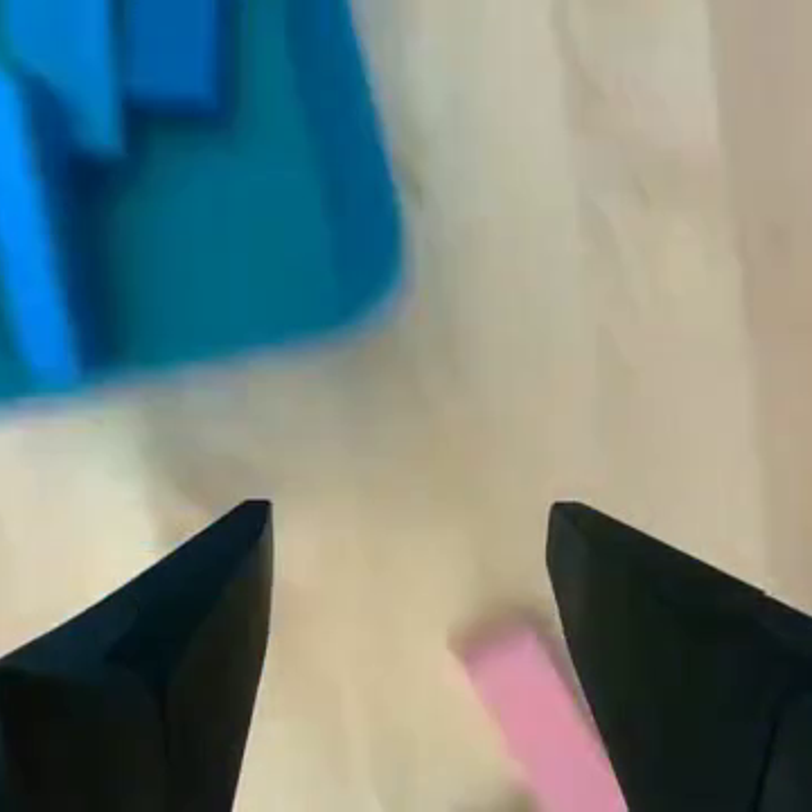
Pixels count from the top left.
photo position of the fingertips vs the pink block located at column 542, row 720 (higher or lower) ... higher
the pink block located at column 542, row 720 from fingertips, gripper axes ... 2.2 inches to the right, then 4.4 inches down, then 3.3 inches forward
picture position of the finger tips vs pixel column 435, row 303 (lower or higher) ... lower
